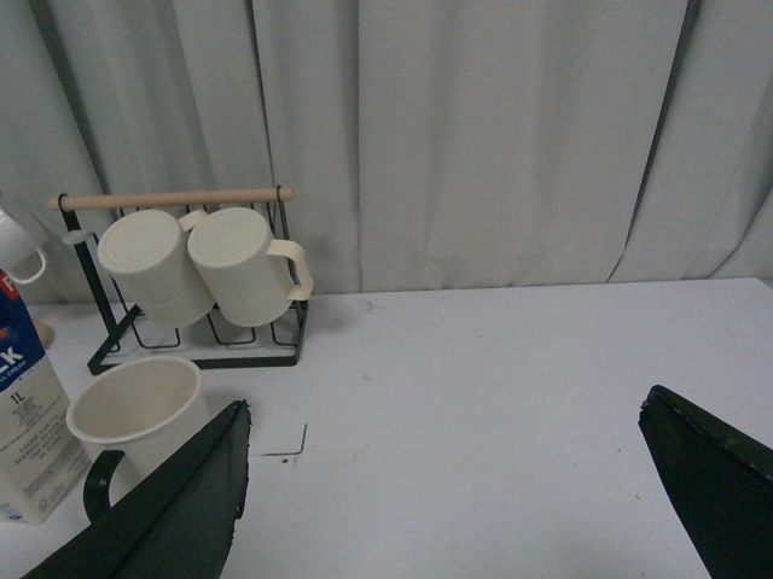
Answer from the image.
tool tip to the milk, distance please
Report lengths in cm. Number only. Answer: 36.9
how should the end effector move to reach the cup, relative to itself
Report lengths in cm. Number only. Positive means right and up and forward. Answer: -21.9, -21.4, 22.2
